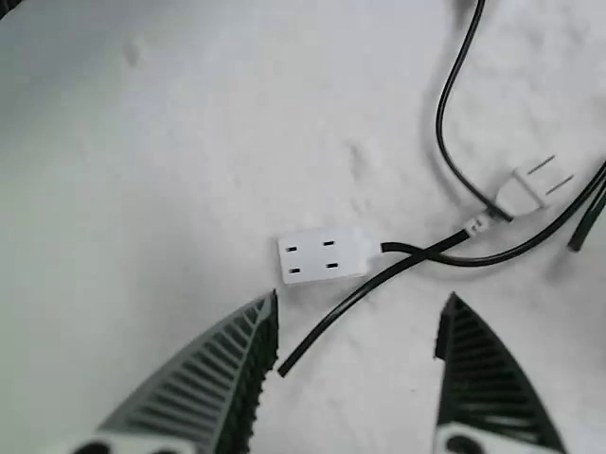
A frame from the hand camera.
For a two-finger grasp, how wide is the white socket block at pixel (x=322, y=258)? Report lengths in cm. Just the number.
2.7

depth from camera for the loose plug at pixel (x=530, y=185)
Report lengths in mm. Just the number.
210

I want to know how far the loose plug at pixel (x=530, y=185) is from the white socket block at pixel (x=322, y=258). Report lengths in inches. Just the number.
4.3

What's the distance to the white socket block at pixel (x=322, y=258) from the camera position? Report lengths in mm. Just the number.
228

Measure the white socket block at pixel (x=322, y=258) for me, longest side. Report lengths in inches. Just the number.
2.2

